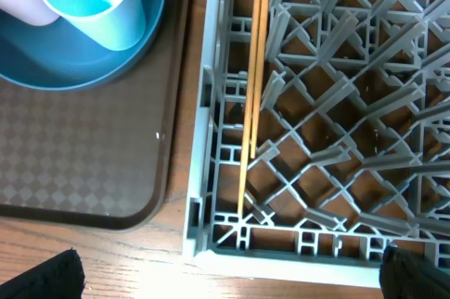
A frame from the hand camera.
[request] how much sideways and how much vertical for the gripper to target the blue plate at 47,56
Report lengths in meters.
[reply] left: 0.192; up: 0.044
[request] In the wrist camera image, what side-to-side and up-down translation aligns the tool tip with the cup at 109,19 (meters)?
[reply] left: 0.098; up: 0.078
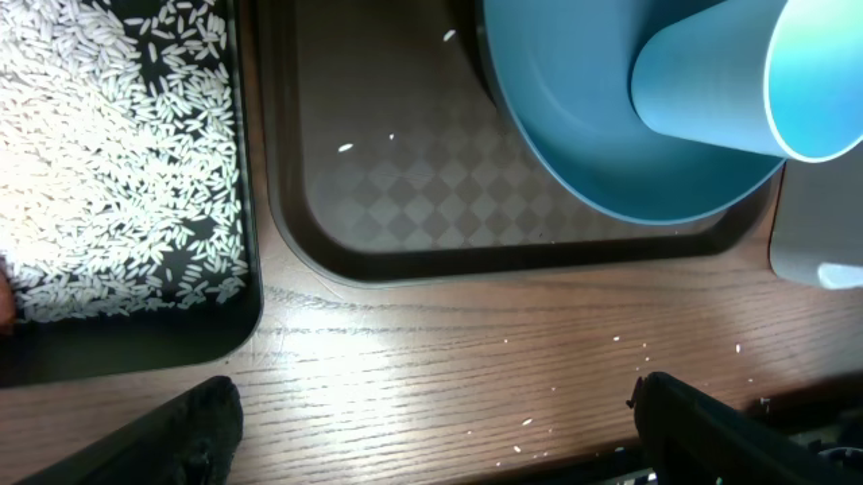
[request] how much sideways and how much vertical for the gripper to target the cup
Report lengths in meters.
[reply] right: 0.119; up: 0.057
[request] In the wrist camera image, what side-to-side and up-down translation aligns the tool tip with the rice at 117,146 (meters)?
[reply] left: 0.128; up: 0.030
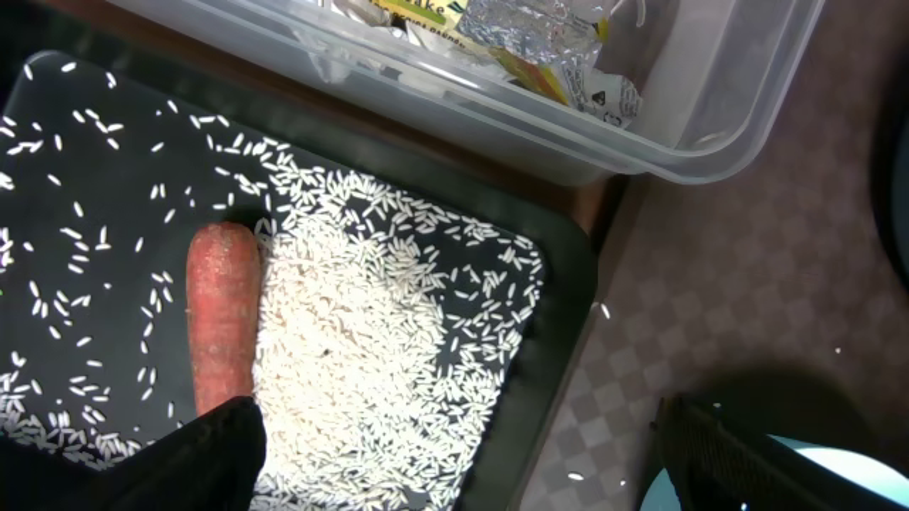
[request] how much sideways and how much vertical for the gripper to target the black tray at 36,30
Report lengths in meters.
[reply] left: 0.180; up: 0.073
